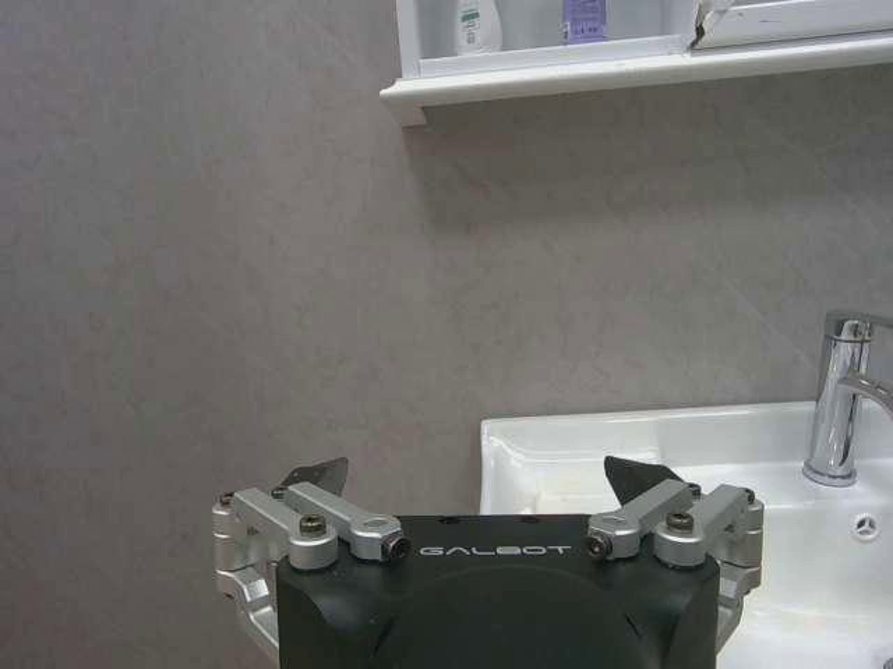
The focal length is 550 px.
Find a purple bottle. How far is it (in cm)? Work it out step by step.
Location: (578, 24)
Endpoints: (564, 22), (604, 22)
Apparent size = 604 − 564 = 40 px
Physical size ≈ 3.9 cm
Depth = focal length × physical size / apparent size = 550 × 3.9 / 40 = 53.6 cm
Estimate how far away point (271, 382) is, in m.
0.717
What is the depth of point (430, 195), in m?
0.655
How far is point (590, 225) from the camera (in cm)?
65.1
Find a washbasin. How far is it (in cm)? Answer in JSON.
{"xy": [819, 609], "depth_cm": 56.3}
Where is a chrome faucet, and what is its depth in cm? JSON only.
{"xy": [844, 383], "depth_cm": 57.9}
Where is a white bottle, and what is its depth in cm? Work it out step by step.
Location: (479, 27)
Endpoints: (456, 27), (501, 27)
Apparent size = 501 − 456 = 45 px
Physical size ≈ 4.4 cm
Depth = focal length × physical size / apparent size = 550 × 4.4 / 45 = 53.8 cm
